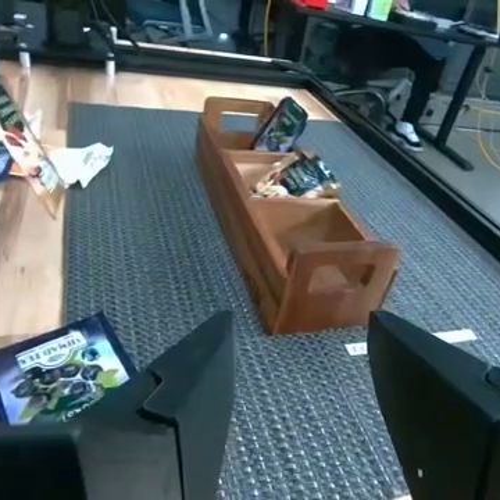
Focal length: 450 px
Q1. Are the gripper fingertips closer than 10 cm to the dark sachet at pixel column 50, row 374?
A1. nope

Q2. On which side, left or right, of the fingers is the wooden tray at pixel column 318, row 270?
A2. Confirmed: right.

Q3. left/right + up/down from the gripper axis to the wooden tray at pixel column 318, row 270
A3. It's 2.1 cm right and 4.8 cm down.

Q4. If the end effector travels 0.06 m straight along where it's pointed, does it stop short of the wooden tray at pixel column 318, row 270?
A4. yep

